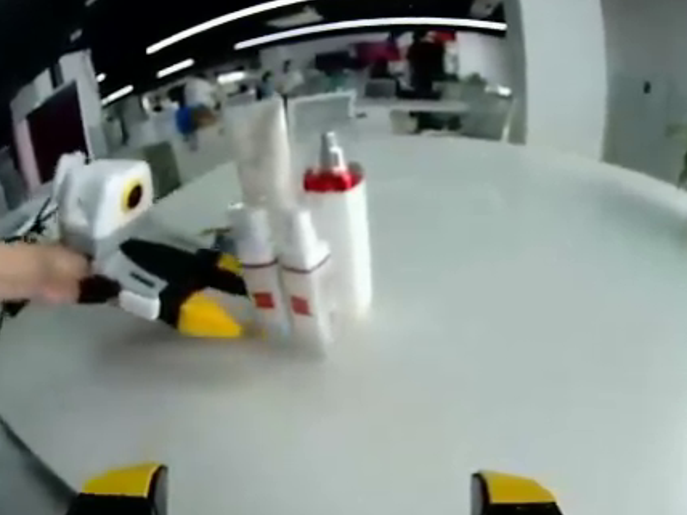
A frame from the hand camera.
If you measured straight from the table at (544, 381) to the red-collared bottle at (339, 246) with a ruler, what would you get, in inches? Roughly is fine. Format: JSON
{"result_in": 7}

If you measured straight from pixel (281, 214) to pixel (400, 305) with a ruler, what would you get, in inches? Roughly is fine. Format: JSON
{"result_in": 6}

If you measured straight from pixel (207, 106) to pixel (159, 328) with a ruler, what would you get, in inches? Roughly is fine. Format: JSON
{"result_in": 124}

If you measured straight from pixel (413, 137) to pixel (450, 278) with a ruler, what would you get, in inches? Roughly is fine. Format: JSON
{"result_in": 33}

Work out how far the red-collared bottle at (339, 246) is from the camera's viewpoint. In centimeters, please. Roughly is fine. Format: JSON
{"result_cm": 24}

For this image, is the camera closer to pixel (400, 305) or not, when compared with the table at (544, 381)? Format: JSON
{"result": false}

